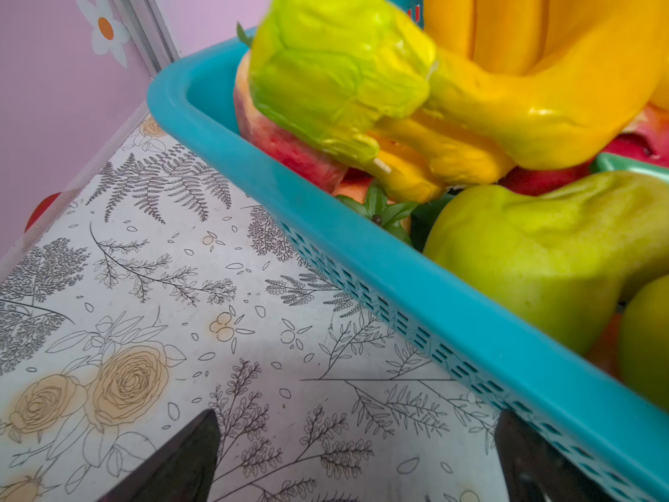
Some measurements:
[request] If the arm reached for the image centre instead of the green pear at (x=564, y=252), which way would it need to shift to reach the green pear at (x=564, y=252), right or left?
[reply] right
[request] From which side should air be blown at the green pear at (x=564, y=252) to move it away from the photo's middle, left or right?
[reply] left
